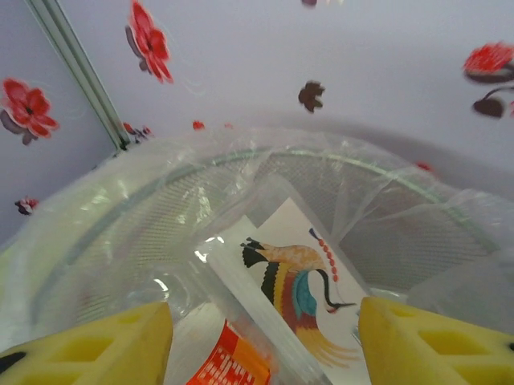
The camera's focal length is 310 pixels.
Input: Work out how much the end effector should move sideways and vertically to point at the red-labelled bottle at (233, 365). Reply in plain English.
Output: Shift 1.5 centimetres left and 7.6 centimetres down.
Input: If I'm looking through this camera, how far away is the red-labelled bottle at (233, 365)? Reply in plain English.
Output: Around 16.1 centimetres.
